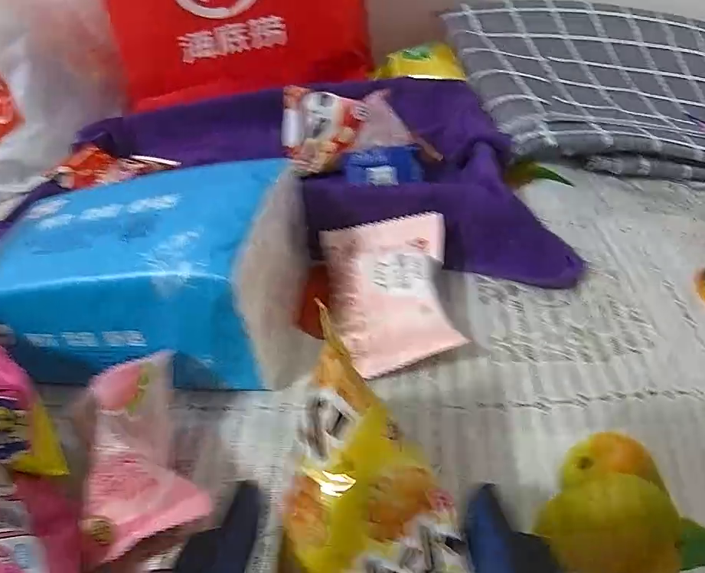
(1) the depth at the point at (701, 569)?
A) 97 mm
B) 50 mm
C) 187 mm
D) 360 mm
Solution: A
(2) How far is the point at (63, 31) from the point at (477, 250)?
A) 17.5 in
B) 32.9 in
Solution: A
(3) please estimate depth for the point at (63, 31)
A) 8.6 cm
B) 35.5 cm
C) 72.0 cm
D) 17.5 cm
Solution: B
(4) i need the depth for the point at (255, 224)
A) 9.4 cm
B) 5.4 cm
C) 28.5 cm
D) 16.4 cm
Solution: D
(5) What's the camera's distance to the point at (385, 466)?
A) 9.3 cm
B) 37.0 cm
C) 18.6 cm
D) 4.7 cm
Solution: A
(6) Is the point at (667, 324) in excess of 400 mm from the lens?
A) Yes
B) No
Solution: B
